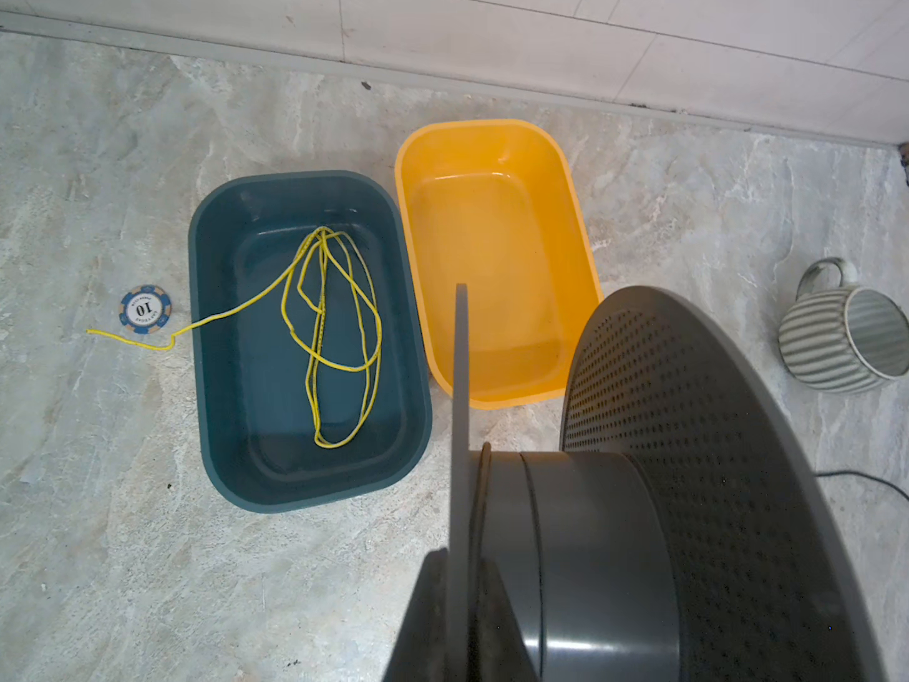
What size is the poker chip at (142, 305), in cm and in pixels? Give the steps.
Actual span ≈ 4.0 cm
Edges: (134, 289), (155, 331)
Span in pixels = √((155 − 134)² + (331 − 289)²) = 47 px
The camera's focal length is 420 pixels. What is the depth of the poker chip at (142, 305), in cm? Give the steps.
Depth = focal length × actual span / span in pixels = 420 × 4.0 / 47 = 35.7 cm
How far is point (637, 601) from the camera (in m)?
0.11
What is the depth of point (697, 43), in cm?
45.8
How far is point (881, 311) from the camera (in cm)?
42.0
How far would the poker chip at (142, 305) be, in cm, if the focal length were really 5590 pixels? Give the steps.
Depth = focal length × actual span / span in pixels = 5590 × 4.0 / 47 = 475.7 cm
